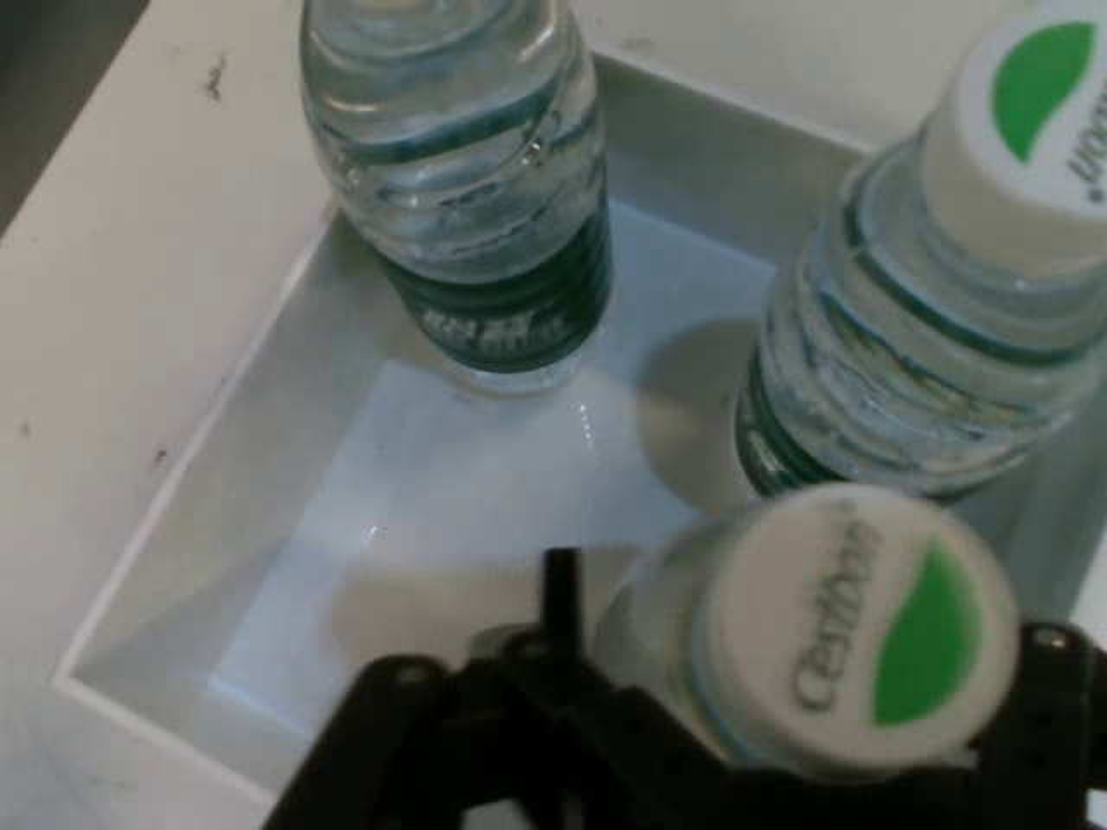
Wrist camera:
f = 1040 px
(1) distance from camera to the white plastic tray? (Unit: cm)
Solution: The z-distance from the camera to the white plastic tray is 32.1 cm.
